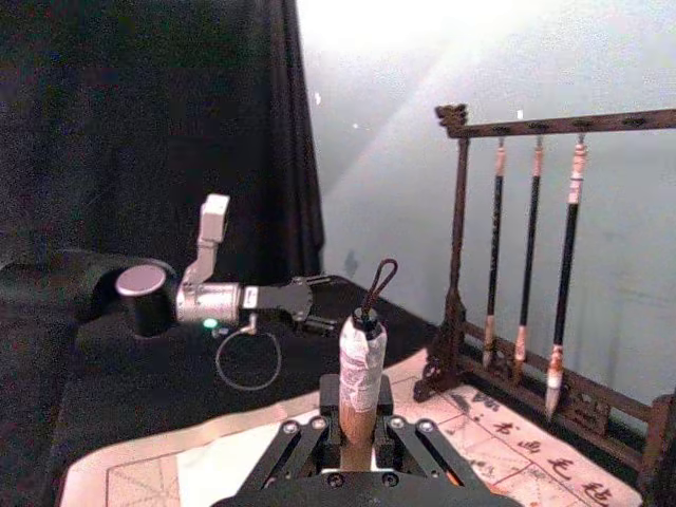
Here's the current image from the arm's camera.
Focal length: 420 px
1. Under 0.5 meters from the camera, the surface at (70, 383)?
nope
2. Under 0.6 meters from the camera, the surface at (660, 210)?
yep
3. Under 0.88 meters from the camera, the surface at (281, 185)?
nope
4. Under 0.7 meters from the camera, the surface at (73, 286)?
yep
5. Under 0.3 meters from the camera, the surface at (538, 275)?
nope
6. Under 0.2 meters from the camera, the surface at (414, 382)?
nope
